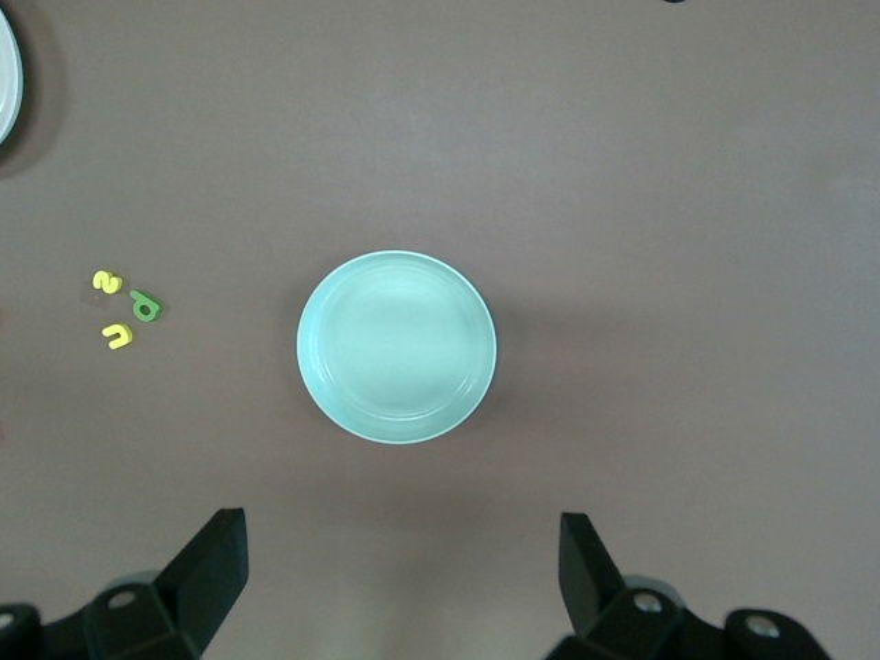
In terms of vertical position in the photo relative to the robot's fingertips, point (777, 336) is further up.
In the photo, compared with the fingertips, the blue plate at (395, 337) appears higher.
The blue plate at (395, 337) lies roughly 0.39 m from the fingertips.
